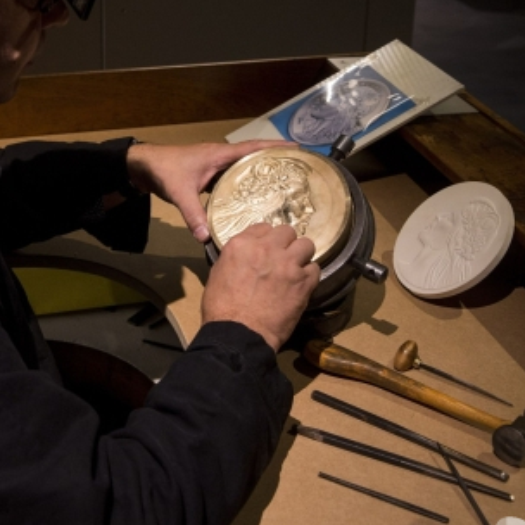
In the actual world, the white plaster medallion @ (453, 240) is how far from the blue printed booklet @ (356, 101)? Report lengths in cm.
Looks like 27 cm.

Estimate depth: the blue printed booklet. Report lengths in cm.
It's 183 cm away.

how wide the white plaster medallion @ (453, 240) is? Report lengths in cm.
Around 14 cm, I'd say.

